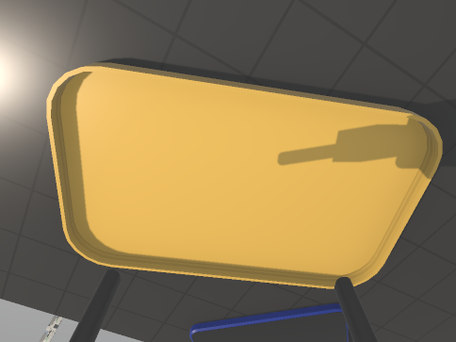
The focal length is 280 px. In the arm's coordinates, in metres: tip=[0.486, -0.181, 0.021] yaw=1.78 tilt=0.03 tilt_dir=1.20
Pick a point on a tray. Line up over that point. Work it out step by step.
Tray: pixel (233, 176)
Going straight down, the gripper lands at: (227, 176)
Offset right in the image ≈ 0.004 m
Offset up in the image ≈ 0.000 m
Image right, in the arm's axes = (cos(yaw), sin(yaw)) = (cos(1.78), sin(1.78)) = (-0.208, 0.978)
Image up, in the arm's axes = (-sin(yaw), cos(yaw)) = (-0.978, -0.208)
Move = offset right * image right + offset up * image up = 0.004 * (-0.208, 0.978) + 0.000 * (-0.978, -0.208) = (-0.001, 0.004) m
Target = tip + move = (0.486, -0.181) + (-0.001, 0.004) = (0.485, -0.177) m
Distance to move = sqrt((-0.001)^2 + 0.004^2) = 0.004 m
Already lined up (within 0.02 m)? 0.004 < 0.02, so yes
